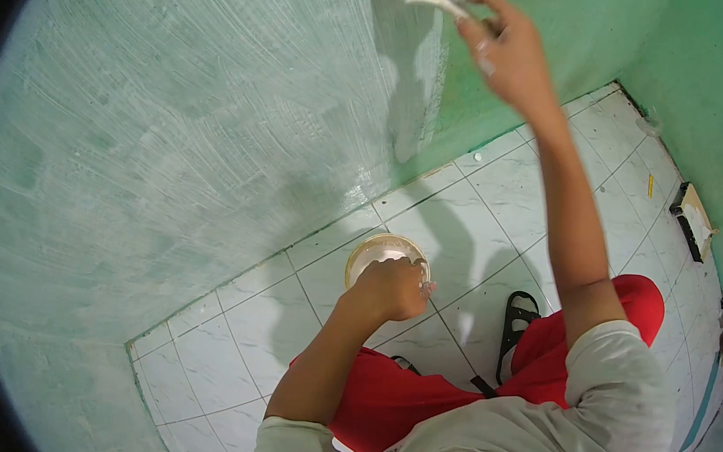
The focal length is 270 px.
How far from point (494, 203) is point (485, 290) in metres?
0.266

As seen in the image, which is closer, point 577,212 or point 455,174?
point 577,212

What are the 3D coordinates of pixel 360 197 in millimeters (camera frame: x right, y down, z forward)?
(-2, -79, 756)

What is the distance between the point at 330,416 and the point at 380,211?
601 mm

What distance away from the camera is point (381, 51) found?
342 mm

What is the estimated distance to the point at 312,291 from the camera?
0.768 meters

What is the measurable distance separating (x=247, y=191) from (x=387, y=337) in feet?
1.653

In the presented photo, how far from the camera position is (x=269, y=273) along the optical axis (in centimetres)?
79.9

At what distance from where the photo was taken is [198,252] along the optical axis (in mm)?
565

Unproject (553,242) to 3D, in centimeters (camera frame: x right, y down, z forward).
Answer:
(22.4, 2.2, 26.4)

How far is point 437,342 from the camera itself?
66.9 cm

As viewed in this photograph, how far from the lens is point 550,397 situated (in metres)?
0.281

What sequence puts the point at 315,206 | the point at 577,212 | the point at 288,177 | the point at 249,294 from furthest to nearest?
the point at 249,294 → the point at 315,206 → the point at 288,177 → the point at 577,212

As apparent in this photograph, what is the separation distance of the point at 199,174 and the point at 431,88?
17.40 inches

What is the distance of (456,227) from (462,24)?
627 millimetres

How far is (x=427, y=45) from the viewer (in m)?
0.360

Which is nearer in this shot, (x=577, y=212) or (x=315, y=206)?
(x=577, y=212)

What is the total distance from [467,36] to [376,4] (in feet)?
0.510

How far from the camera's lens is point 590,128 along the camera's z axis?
783 mm

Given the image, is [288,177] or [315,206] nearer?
[288,177]

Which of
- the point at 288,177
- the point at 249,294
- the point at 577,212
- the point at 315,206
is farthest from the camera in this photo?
the point at 249,294

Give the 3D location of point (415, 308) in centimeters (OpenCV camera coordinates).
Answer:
(6.5, 10.1, 31.9)

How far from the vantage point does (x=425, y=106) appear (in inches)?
20.03
